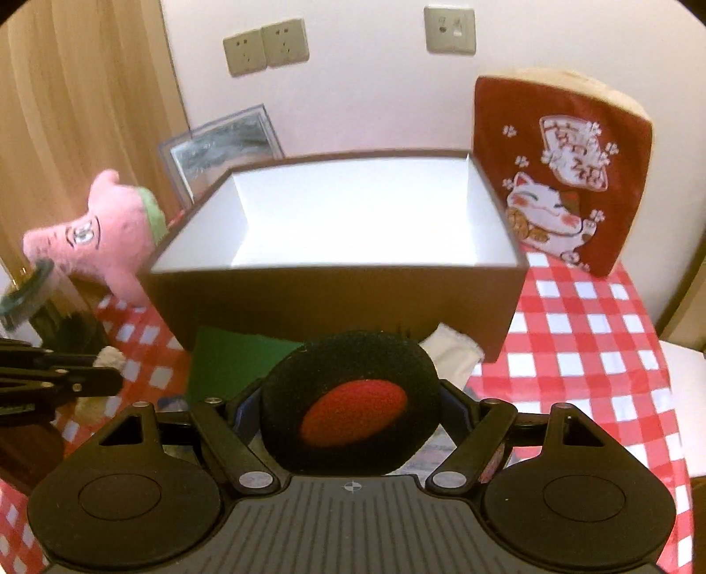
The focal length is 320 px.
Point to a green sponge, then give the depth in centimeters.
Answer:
(233, 361), 25.5 centimeters

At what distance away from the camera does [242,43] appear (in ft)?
1.485

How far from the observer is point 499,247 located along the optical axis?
0.275 metres

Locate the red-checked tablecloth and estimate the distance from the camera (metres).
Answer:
(587,345), 0.282 metres

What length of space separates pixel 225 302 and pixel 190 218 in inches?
5.96

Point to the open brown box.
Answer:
[335,295]

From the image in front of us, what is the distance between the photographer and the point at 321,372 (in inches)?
4.74

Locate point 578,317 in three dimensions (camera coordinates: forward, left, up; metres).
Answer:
(0.309, -0.255, -0.013)

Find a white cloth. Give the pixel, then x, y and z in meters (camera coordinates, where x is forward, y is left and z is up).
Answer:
[454,353], at (0.239, -0.077, -0.036)

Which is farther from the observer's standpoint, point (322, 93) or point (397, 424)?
point (322, 93)

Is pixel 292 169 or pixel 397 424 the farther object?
pixel 292 169

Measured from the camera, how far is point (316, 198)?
45.3cm

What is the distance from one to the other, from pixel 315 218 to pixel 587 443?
0.461m

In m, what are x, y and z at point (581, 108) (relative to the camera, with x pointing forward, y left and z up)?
(0.241, -0.245, 0.210)

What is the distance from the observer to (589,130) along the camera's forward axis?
0.248 metres

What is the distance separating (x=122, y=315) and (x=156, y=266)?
0.626 ft

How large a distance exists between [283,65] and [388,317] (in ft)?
1.747

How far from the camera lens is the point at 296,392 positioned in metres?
0.118

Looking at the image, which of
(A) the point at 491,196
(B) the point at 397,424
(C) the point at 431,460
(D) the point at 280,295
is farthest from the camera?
(A) the point at 491,196

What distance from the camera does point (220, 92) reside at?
53.4 cm

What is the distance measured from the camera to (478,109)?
1.095 feet
